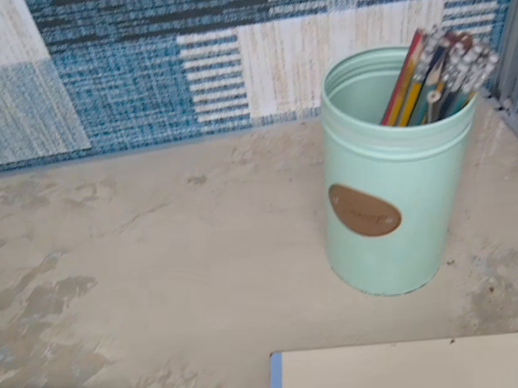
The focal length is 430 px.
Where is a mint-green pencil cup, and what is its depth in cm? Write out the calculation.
Position in the image: (389, 167)
Opposite edges: (324, 170), (460, 170)
Span in pixels = 460 − 324 = 136 px
Physical span ≈ 9.6 cm
Distance = focal length × physical span / span in pixels = 430 × 9.6 / 136 = 30.4 cm
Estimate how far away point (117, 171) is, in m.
0.509
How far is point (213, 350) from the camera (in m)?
0.350
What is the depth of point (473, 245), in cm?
40.4
